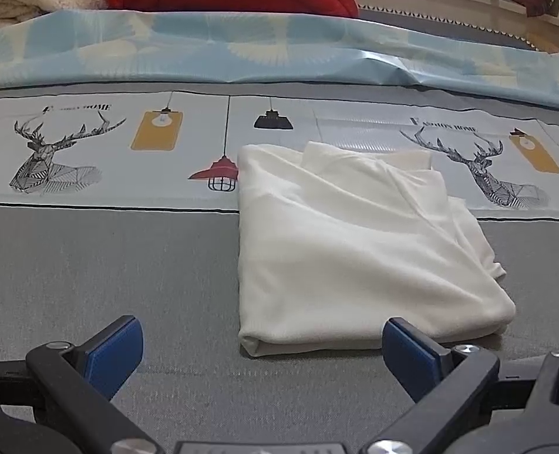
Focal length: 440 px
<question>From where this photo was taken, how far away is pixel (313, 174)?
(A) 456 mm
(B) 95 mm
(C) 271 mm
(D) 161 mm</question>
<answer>A</answer>
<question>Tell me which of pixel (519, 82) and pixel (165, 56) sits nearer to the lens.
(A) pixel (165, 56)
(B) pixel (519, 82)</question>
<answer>A</answer>
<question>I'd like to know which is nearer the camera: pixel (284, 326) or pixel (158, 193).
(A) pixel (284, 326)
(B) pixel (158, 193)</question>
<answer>A</answer>
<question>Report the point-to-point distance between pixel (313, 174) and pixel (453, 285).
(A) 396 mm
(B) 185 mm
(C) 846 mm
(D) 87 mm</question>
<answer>B</answer>
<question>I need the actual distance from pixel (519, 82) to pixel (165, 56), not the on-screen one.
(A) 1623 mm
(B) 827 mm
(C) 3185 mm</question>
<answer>B</answer>
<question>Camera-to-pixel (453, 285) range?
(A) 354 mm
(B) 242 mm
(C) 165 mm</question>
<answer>A</answer>
